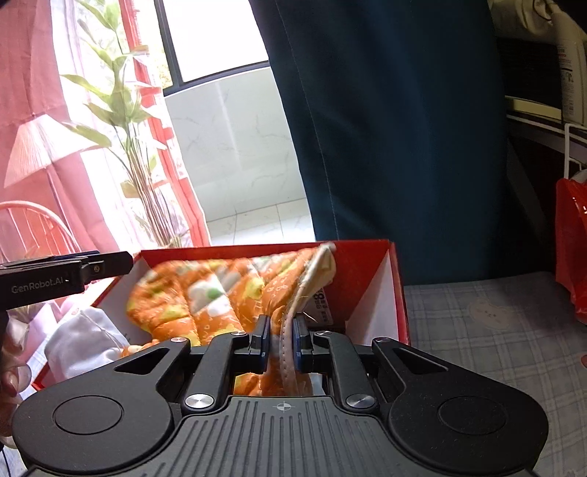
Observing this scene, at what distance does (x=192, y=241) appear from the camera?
95.0cm

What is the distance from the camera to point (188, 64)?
60.34 inches

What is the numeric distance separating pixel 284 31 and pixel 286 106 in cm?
9.7

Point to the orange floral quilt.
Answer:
(220, 294)

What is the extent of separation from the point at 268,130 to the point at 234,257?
5.519 feet

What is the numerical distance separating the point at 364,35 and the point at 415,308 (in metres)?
0.342

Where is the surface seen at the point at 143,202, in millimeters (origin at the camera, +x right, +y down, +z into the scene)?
(-409, -163, 736)

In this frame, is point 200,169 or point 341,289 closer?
point 341,289

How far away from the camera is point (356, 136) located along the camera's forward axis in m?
0.294

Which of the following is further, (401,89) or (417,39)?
(401,89)

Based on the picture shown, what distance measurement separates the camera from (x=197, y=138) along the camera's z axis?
1.739 m

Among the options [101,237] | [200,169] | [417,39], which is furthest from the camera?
[200,169]

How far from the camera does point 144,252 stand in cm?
32.9

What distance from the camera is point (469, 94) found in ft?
0.644

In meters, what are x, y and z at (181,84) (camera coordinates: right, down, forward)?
(-0.707, -1.233, 1.592)

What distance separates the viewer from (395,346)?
0.083 meters

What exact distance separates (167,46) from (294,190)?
1.494m

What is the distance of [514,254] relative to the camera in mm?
302
